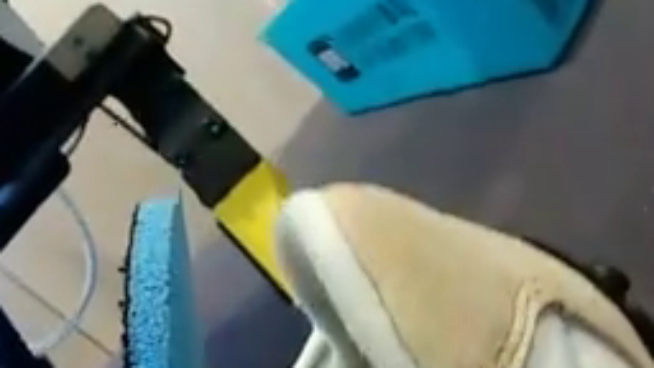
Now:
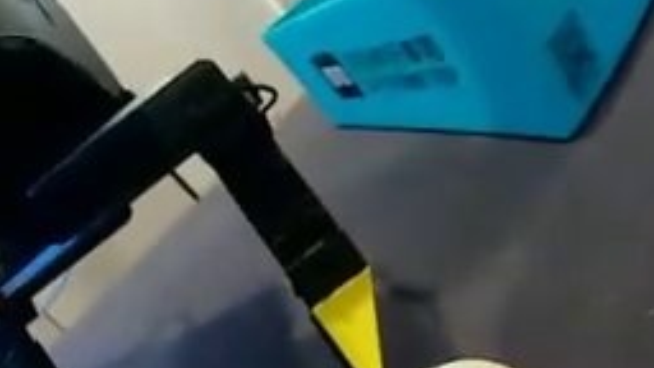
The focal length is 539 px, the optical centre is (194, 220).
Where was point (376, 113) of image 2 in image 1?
[378, 90]
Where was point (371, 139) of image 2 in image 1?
[379, 118]
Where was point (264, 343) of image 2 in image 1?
[274, 331]
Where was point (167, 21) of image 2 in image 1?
[190, 48]
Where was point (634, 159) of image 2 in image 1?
[618, 67]
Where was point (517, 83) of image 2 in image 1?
[488, 19]
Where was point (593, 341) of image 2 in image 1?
[591, 254]
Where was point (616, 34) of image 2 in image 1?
out of view
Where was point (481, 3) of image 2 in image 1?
out of view
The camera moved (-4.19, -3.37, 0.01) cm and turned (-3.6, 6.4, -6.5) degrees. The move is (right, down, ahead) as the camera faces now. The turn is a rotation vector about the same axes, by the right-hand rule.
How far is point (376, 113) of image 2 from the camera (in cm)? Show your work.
In image 1: (378, 90)
Lens distortion: too large to triangulate
Depth by eye ≈ 49.1 cm
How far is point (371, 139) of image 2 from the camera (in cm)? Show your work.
In image 1: (379, 118)
Lens distortion: too large to triangulate
Depth by eye ≈ 51.2 cm
